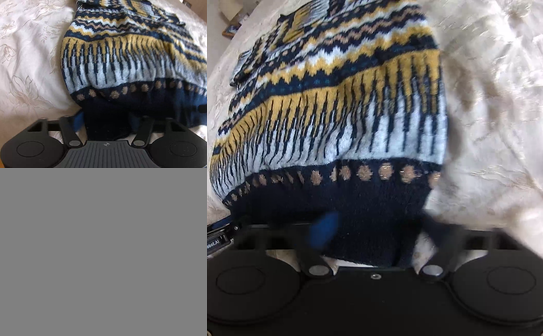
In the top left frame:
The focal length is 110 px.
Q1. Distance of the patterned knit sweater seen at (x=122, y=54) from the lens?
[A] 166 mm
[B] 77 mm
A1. A

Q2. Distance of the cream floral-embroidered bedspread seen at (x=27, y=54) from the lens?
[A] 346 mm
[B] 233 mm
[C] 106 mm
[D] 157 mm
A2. D

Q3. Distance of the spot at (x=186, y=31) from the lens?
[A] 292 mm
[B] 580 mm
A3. A

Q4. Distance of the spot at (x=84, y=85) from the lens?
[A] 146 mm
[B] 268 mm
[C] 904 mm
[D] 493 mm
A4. A

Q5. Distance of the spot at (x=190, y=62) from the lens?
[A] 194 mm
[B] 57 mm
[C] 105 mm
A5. A

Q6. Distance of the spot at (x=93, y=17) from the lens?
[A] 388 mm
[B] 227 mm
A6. B

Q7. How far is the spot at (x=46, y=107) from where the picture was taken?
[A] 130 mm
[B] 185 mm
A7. A

